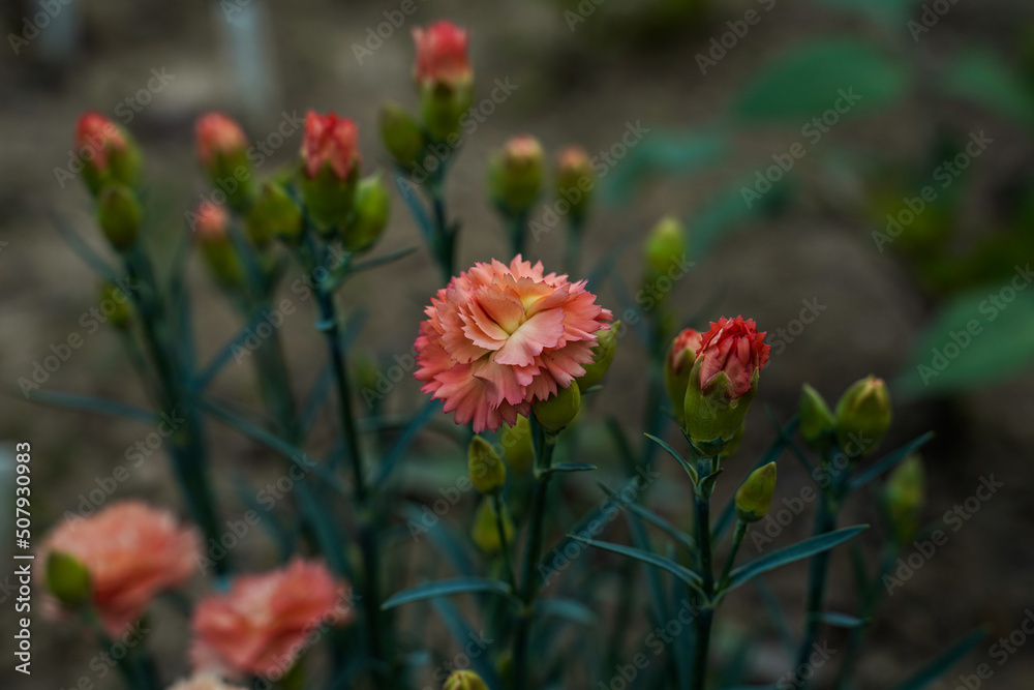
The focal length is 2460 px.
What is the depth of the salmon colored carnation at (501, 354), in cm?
54.6
